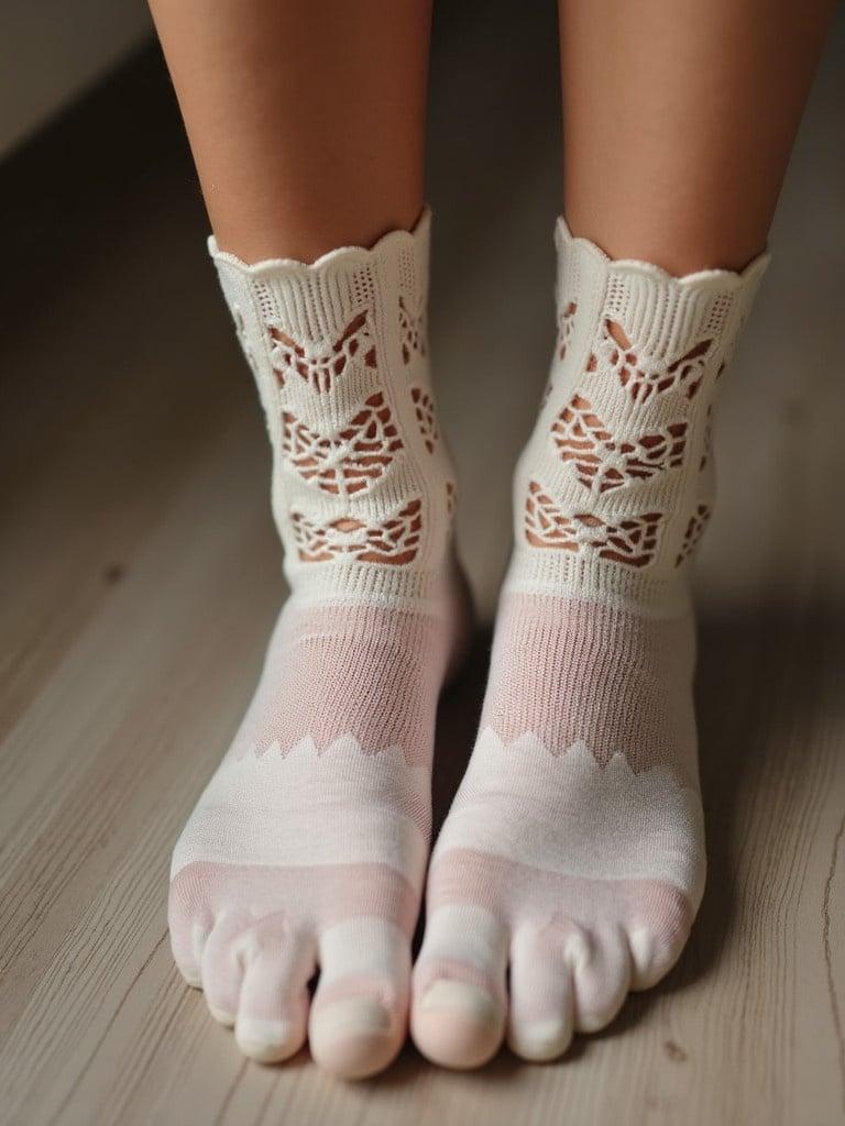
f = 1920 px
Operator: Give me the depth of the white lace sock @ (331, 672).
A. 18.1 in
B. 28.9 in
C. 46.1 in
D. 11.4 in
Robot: B
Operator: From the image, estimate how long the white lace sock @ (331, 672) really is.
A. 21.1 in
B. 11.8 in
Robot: B
